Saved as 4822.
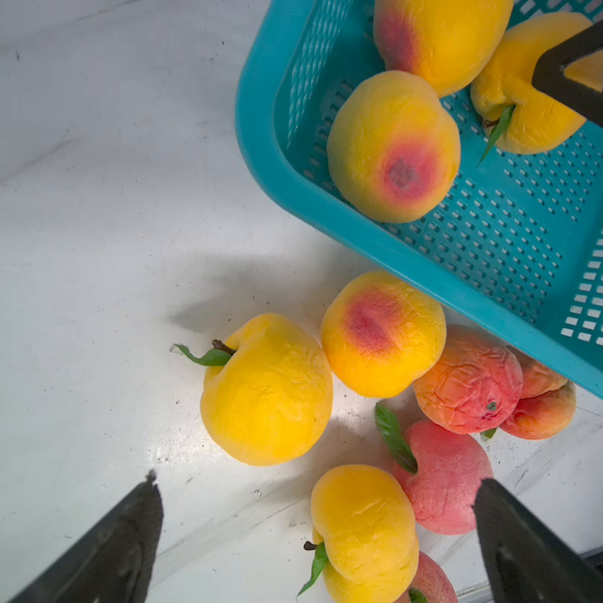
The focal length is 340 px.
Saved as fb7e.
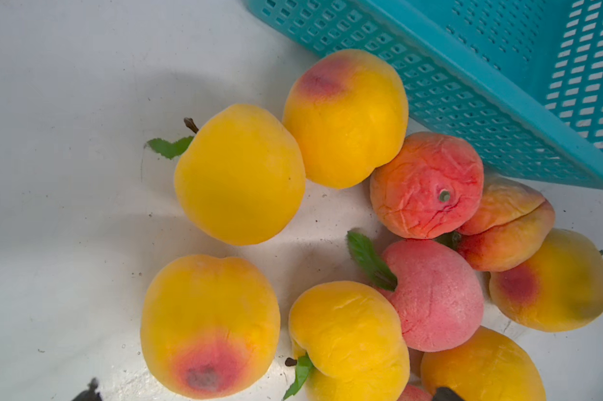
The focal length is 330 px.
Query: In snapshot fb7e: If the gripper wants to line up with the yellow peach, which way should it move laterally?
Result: left
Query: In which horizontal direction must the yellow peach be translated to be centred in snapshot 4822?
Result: left
